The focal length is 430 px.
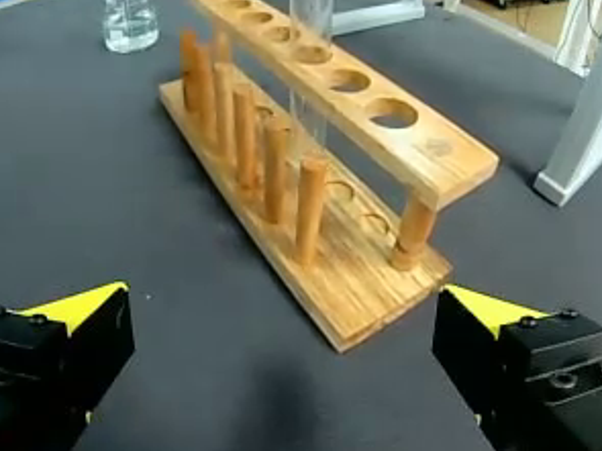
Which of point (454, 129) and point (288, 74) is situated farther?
point (288, 74)

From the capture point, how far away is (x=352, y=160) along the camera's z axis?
0.917 feet

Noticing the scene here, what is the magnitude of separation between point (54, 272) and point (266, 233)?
11.9 centimetres

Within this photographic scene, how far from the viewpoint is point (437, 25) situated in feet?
1.453

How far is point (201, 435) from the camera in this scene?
0.159 meters

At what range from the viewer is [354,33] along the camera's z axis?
418mm

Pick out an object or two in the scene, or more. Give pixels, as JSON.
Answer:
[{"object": "rack", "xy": [319, 143]}]

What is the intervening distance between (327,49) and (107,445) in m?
0.209

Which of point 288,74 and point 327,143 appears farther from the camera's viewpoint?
point 327,143

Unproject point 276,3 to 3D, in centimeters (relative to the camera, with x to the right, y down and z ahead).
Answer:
(-3.0, -27.3, 48.1)

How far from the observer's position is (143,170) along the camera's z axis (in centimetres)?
26.5

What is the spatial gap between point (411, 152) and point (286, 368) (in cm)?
10.5

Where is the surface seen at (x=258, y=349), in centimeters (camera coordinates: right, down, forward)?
(-1.9, 5.7, 18.8)

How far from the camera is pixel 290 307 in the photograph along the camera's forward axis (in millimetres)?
204

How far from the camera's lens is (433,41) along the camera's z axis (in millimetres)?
411

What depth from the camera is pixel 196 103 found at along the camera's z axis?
0.269m

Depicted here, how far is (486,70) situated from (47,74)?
436mm

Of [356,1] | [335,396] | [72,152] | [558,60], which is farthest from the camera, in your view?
[558,60]
